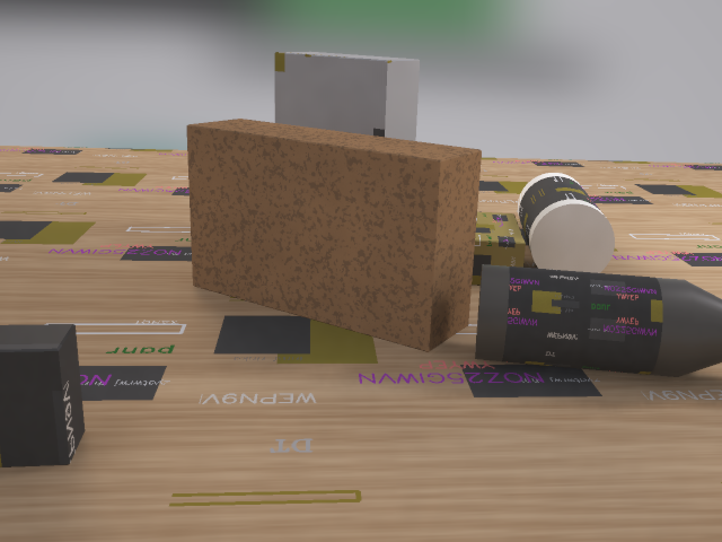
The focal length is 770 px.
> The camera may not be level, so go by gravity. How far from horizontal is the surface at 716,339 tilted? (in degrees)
82
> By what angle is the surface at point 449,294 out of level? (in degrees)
90
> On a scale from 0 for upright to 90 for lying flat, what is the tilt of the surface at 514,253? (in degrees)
0
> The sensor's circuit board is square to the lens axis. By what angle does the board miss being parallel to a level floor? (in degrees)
72
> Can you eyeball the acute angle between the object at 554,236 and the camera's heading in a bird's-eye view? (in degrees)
6
